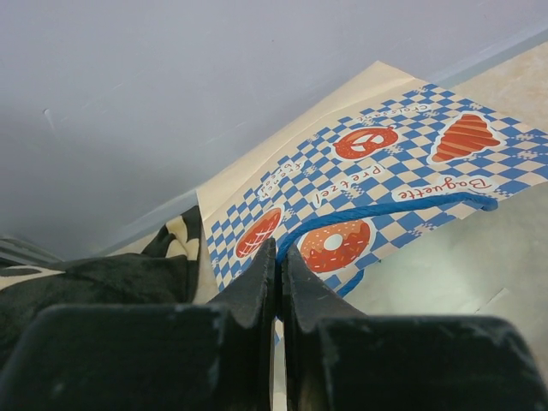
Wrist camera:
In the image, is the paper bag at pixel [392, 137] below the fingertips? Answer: No.
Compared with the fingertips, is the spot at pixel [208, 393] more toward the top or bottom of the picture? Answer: Bottom.
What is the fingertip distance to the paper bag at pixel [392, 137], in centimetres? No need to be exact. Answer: 18 cm.
